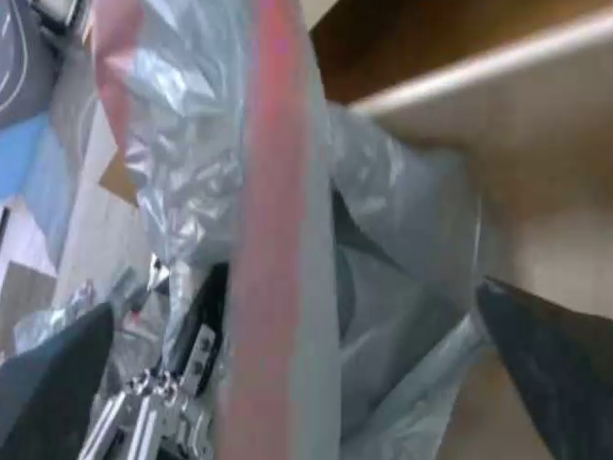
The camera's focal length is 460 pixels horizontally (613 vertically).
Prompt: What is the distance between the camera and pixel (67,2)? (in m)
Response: 5.274

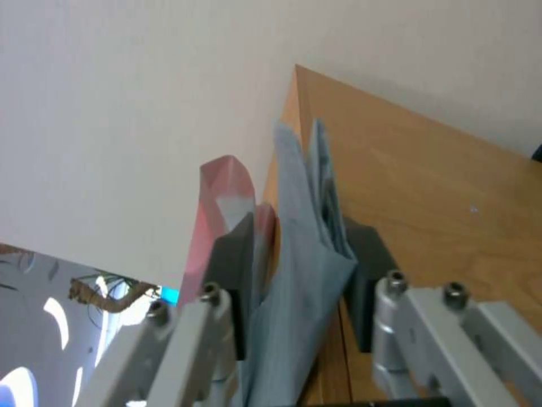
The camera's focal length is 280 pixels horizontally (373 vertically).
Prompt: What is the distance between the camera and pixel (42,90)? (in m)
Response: 0.395

